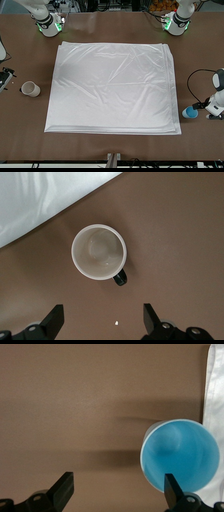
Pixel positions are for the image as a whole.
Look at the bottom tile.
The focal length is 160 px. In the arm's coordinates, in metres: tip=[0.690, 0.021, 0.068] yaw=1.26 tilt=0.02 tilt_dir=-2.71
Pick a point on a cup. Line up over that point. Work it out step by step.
Cup: pixel (180, 454)
Going straight down, the gripper lands at: (123, 459)
Offset right in the image ≈ 0.082 m
Offset up in the image ≈ 0.010 m
Image right, in the arm's axes = (cos(yaw), sin(yaw)) = (cos(1.26), sin(1.26)) = (0.306, 0.952)
Image up, in the arm's axes = (-sin(yaw), cos(yaw)) = (-0.952, 0.306)
Move = offset right × image right + offset up × image up = 0.082 × (0.306, 0.952) + 0.010 × (-0.952, 0.306) = (0.016, 0.081) m
Target = tip + move = (0.690, 0.021) + (0.016, 0.081) = (0.706, 0.102) m
Distance to move = √(0.016² + 0.081²) = 0.083 m
Lined up already (within 0.02 m)? 0.083 ≥ 0.02, so no
